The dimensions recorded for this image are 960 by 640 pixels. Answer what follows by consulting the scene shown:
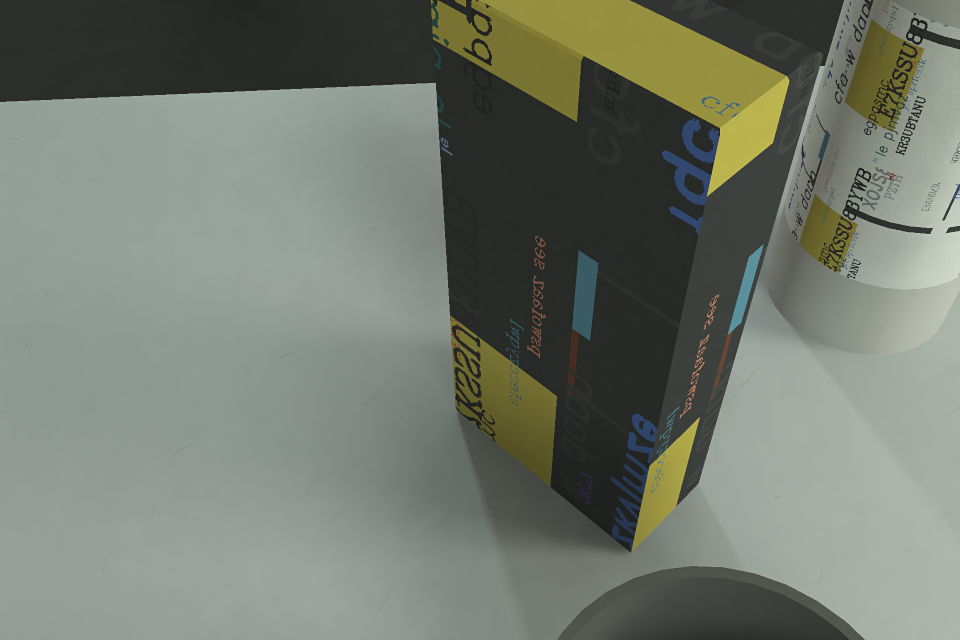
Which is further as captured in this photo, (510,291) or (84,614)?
(84,614)

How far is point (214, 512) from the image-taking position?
36.0cm

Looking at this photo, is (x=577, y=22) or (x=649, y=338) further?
(x=649, y=338)

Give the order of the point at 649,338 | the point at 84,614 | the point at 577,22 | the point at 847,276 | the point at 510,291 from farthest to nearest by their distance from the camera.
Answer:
the point at 847,276 > the point at 84,614 > the point at 510,291 > the point at 649,338 > the point at 577,22

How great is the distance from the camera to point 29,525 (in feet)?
1.174

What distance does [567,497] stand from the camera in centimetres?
35.8

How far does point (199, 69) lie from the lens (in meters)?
2.138

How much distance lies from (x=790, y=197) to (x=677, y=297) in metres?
0.170

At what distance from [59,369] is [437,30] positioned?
24.0 centimetres

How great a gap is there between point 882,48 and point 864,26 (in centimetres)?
1.0

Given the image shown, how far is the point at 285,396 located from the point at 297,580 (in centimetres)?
8.0

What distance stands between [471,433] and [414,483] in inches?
1.20

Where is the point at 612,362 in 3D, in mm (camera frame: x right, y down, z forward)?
(38, 12, 285)

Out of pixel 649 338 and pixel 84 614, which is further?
pixel 84 614

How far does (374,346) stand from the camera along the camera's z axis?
0.410 meters

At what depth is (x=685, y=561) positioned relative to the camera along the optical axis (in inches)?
13.56

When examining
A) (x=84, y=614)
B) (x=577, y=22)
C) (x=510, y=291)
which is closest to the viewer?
(x=577, y=22)

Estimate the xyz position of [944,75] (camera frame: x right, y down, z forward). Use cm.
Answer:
(14.3, -7.5, 30.4)

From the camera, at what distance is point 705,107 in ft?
0.688

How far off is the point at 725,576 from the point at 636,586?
2.3cm

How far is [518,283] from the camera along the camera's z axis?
29.8cm

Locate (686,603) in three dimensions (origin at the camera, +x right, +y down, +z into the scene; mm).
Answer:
(55, 75, 261)

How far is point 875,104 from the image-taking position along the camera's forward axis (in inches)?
12.79
